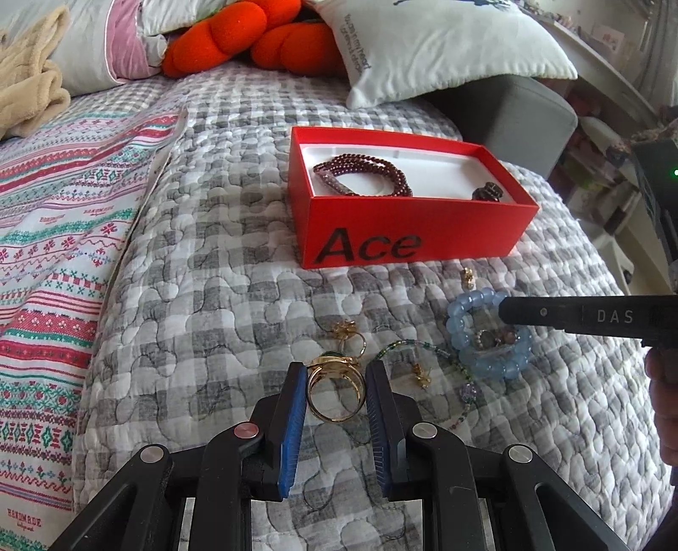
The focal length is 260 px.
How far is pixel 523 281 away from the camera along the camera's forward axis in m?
0.233

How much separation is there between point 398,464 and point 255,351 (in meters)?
0.108

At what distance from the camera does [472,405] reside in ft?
0.519

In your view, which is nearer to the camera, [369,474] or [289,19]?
[369,474]

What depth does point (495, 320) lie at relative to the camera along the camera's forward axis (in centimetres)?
20.1

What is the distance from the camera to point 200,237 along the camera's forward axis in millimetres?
204

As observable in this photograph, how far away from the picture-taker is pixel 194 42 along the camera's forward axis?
456 millimetres

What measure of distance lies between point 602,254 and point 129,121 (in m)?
1.407

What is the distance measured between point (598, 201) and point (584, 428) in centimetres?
154.6

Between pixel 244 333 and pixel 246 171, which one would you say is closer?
pixel 244 333

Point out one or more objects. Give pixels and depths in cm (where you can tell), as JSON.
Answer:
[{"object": "grey checked quilt", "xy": [212, 237], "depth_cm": 20.5}, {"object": "dark red bead bracelet", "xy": [360, 174]}, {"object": "thin green bead chain", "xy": [423, 351]}, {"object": "open red box", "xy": [406, 229], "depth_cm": 19.4}, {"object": "gold ring", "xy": [334, 390]}]

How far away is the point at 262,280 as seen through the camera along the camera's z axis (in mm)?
190

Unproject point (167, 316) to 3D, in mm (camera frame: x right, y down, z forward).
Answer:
(-101, 18, 163)

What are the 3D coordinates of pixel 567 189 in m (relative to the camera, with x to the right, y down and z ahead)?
(1.086, -0.458, 1.159)

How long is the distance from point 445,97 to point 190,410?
1.999ft

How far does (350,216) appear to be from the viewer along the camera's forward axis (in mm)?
175

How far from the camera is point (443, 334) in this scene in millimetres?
188

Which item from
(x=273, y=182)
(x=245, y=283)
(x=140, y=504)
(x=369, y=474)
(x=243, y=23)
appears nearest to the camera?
(x=140, y=504)
